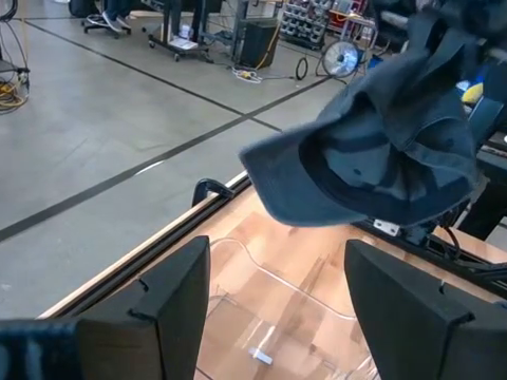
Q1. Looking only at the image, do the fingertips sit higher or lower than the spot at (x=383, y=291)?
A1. higher

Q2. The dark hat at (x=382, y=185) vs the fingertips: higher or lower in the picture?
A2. higher

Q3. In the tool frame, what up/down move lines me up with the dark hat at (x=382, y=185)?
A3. down: 2.2 in

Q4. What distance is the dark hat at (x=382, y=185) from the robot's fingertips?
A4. 10.7 in

